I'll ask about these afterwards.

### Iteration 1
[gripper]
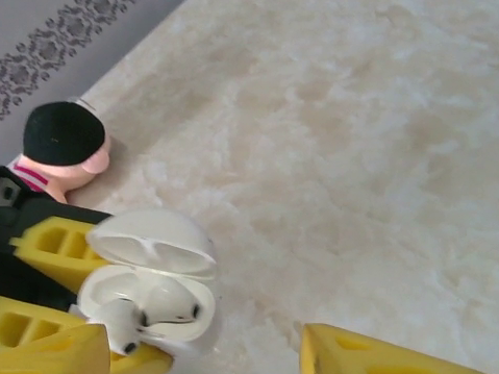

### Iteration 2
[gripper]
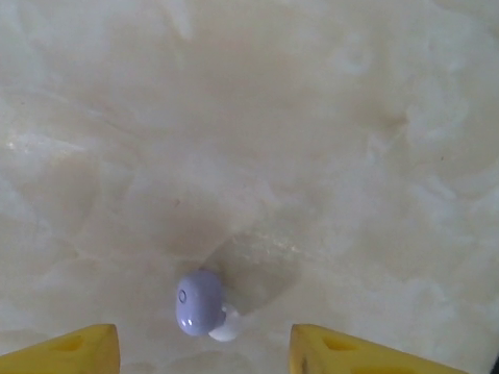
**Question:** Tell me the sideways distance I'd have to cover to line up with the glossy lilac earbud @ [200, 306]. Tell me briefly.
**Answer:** Approximately 0.001 metres to the left.


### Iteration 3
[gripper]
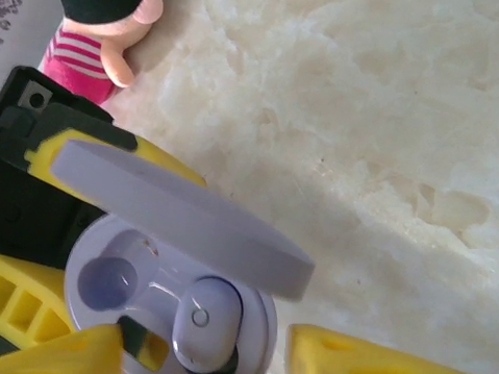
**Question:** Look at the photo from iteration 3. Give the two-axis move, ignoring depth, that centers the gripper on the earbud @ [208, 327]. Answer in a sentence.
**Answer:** That's 0.001 metres to the right and 0.005 metres up.


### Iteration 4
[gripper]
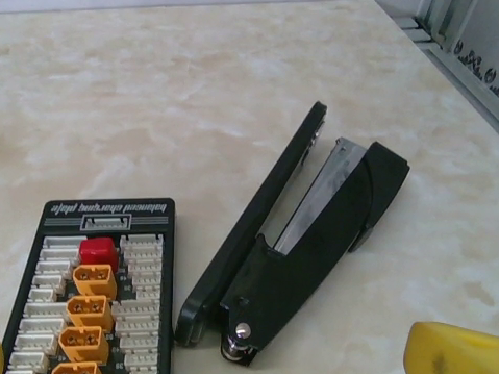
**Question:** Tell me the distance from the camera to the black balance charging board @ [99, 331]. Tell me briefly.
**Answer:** 0.154 metres from the camera.

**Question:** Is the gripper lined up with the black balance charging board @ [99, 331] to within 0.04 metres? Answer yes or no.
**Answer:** no

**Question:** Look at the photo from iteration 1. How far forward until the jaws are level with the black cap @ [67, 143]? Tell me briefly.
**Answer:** About 0.369 metres, forward only.

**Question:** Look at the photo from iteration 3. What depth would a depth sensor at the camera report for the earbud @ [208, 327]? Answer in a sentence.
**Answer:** I'd estimate 0.092 metres.

